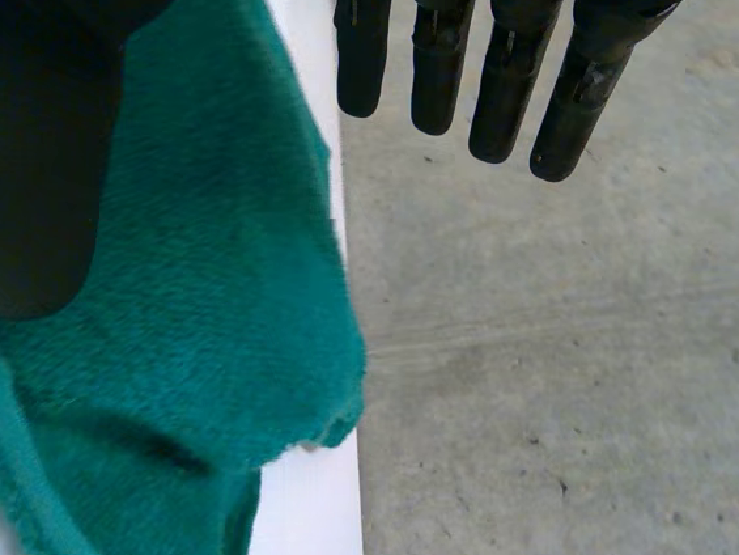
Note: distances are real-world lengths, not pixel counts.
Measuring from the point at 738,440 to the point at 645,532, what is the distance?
0.099m

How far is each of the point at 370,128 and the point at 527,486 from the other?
0.418m

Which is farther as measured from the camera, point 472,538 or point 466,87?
point 466,87

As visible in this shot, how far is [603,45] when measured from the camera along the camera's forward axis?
0.351 feet

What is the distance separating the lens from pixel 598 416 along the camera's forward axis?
0.430 meters

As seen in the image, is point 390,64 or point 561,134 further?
point 390,64

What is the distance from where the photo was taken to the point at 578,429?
430 mm

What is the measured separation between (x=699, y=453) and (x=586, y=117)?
0.384 m

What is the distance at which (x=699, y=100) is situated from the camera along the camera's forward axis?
1.716 ft

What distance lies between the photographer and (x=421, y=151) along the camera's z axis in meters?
0.586

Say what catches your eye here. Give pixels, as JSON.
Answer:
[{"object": "towel", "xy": [207, 347]}]

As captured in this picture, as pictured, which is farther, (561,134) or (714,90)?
(714,90)

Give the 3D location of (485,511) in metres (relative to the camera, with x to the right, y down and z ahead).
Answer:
(0.094, 0.190, 0.422)

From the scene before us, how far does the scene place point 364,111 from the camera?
152 mm

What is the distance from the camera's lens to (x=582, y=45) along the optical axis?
110 mm

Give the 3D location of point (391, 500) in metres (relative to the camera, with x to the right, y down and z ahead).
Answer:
(0.019, 0.192, 0.443)

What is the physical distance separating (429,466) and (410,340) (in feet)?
0.378

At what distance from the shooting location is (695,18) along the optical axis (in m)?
0.563
